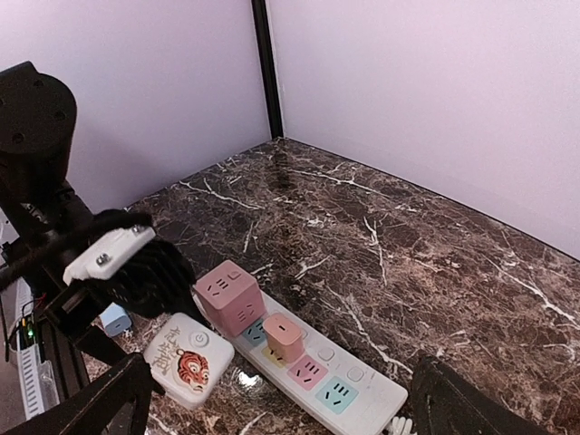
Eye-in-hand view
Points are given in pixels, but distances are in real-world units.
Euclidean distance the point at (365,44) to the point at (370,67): 5.3 cm
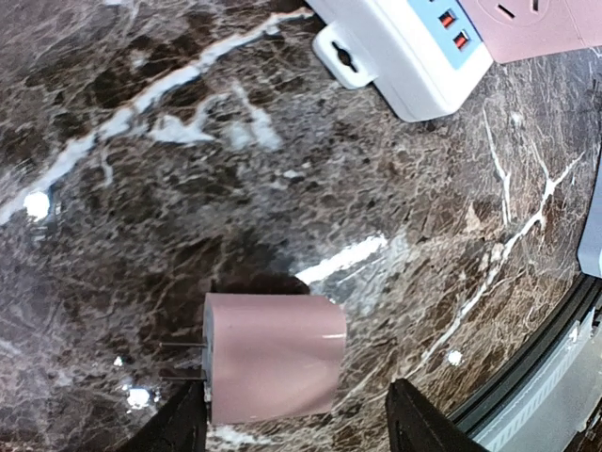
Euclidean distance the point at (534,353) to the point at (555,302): 4.8 cm
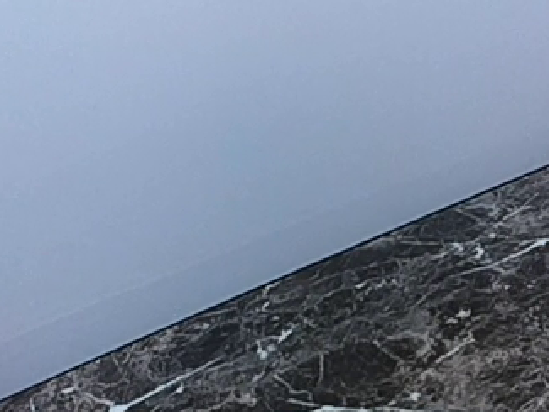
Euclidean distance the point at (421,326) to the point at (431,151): 26.4 cm
